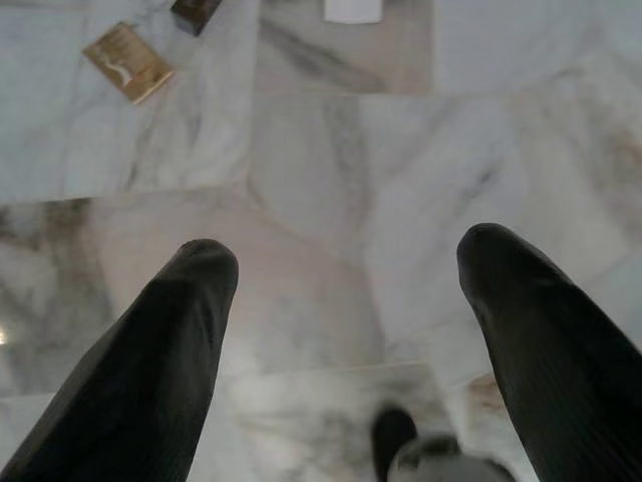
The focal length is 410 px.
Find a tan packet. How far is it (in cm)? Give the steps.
Location: (128, 61)
Edges: (110, 80), (146, 44)
Apparent span = √((146 - 110)² + (80 - 44)²) = 51 px
Real span ≈ 8.7 cm
Depth = focal length · real span / apparent span = 410 · 8.7 / 51 = 69.9 cm
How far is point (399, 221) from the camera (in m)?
0.678
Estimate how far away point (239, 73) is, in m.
0.711
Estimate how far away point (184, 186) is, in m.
0.680
